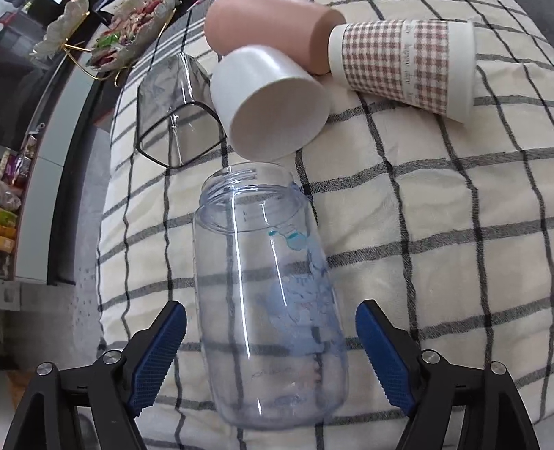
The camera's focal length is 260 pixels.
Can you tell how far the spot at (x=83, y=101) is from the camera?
Somewhere near 1222 mm.
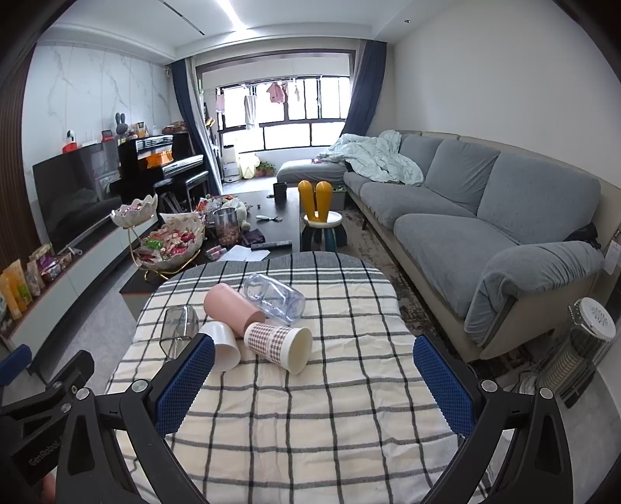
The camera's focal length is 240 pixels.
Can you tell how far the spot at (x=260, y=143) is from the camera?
Somewhere near 4269 mm.
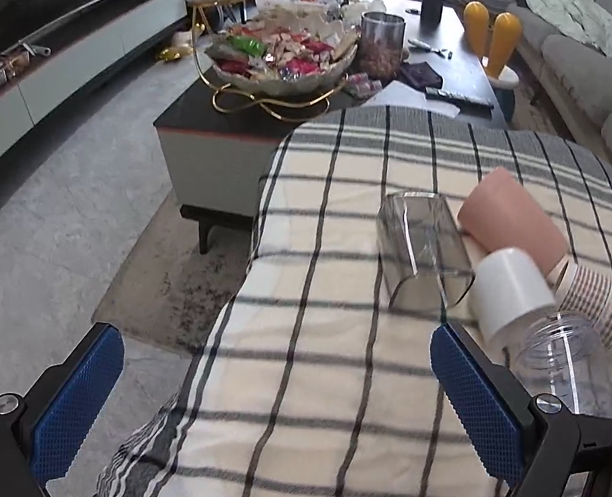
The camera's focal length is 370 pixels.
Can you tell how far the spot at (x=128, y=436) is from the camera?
Somewhere near 643 mm.
